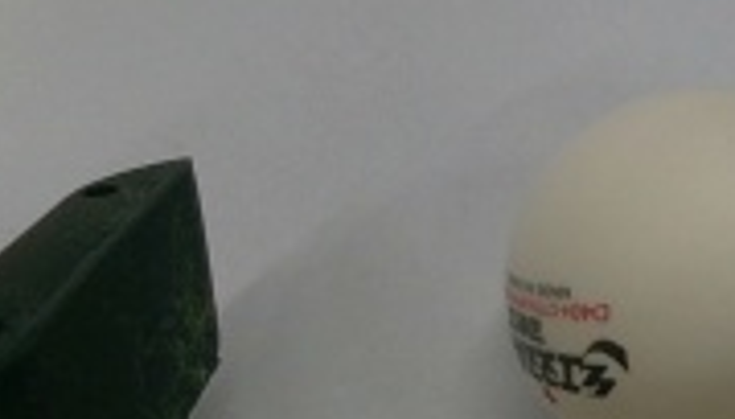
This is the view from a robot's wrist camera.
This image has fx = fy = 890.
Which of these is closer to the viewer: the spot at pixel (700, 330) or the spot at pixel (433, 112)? The spot at pixel (700, 330)
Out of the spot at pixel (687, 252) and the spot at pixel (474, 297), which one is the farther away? The spot at pixel (474, 297)
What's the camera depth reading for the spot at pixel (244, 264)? 0.113 m
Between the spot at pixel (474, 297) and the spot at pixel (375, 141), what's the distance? 0.025 m
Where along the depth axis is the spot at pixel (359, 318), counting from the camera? 0.109 m
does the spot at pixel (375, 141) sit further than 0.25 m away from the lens Nope
